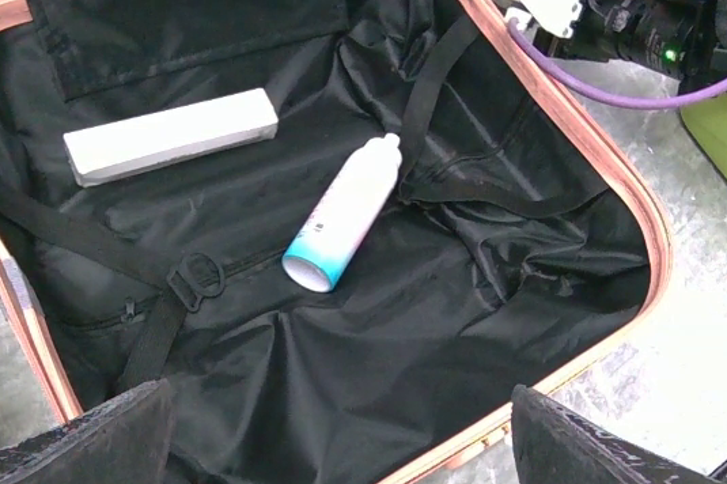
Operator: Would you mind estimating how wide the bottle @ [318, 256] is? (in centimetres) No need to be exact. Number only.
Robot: 4
